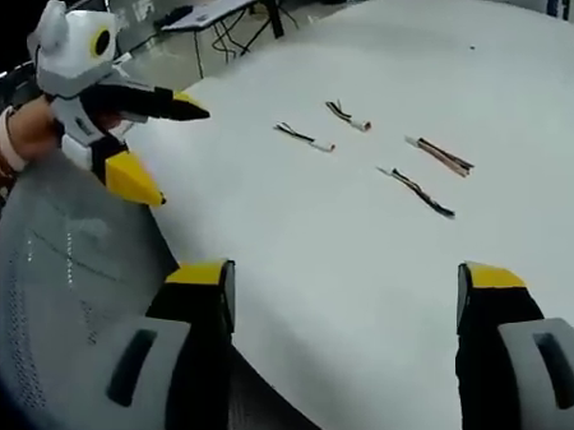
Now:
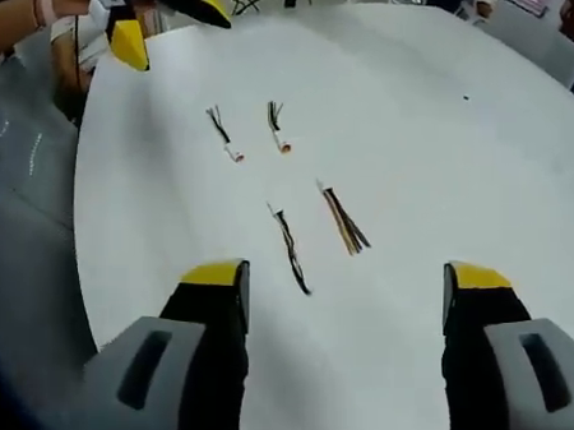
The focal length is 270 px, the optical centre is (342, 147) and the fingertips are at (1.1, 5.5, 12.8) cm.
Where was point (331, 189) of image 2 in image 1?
[422, 139]
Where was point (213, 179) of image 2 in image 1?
[319, 171]
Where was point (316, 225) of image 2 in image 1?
[427, 167]
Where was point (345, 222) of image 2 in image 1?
[447, 156]
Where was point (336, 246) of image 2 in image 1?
[450, 176]
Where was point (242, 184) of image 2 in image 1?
[347, 164]
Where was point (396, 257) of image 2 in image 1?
[497, 167]
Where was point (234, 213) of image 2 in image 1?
[355, 187]
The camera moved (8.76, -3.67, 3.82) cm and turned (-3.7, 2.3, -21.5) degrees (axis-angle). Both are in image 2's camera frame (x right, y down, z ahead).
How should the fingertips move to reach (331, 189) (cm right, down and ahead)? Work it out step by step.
In image 1: (422, 139)
Lens distortion: small
Corrected for the turn = (422, 139) rotated by (3.7, -2.3, 21.5) degrees = (411, 150)
Parallax in x = 411 - 331 = 80 px
Pixels from centre = 411 - 342 = 69 px
Depth = (focal length * move right - pixels from centre * move ahead) / parallax = (270 * 8.76 - 69 * 3.82) / 80 = (2365.2 - 263.58) / 80 = 2101.62 / 80 = 26.3 cm
Right of the camera = (x - centre x) * depth / focal length = (331 - 342) * 26.3 / 270 = -1.1 cm
Down from the camera = (y - centre y) * depth / focal length = (189 - 147) * 26.3 / 270 = 4.1 cm
From the fingertips = (right, down, depth) - fingertips = (-1.1, 4.1, 26.3) - (1.1, 5.5, 12.8) = (-2.2, -1.4, 13.5) cm
Is that point where the fingertips would close? no
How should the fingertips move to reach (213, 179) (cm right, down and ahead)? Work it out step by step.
In image 1: (319, 171)
Lens distortion: too large to triangulate
Estimated depth ~ 24.2 cm
Right of the camera ~ -12.6 cm
Down from the camera ~ 3.1 cm
From the fingertips = (right, down, depth) - fingertips = (-12.6, 3.1, 24.2) - (1.1, 5.5, 12.8) = (-13.7, -2.4, 11.4) cm
Is that point where the fingertips would close? no
